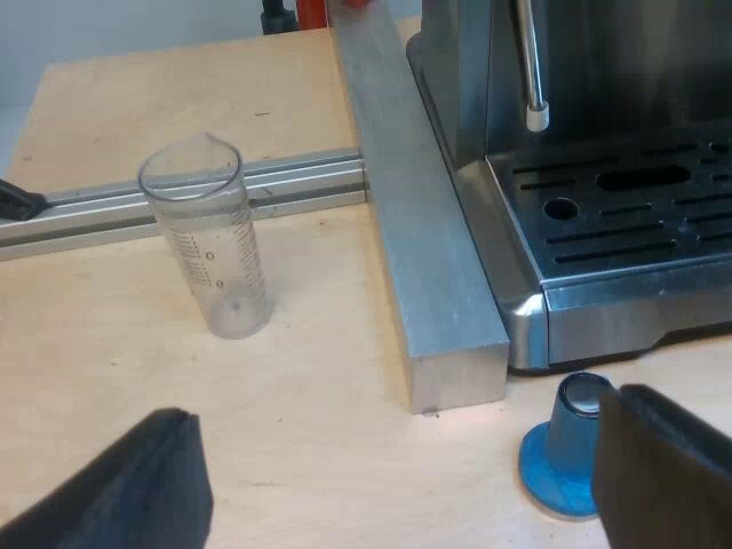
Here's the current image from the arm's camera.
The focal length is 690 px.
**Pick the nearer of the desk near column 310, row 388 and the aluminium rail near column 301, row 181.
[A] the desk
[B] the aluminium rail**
[A] the desk

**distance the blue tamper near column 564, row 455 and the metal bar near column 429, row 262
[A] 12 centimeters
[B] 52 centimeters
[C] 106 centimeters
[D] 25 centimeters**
[A] 12 centimeters

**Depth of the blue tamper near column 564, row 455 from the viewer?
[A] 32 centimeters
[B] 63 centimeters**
[A] 32 centimeters

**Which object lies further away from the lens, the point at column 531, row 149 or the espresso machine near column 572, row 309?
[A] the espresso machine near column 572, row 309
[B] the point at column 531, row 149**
[B] the point at column 531, row 149

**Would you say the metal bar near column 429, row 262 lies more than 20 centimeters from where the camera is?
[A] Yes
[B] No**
[A] Yes

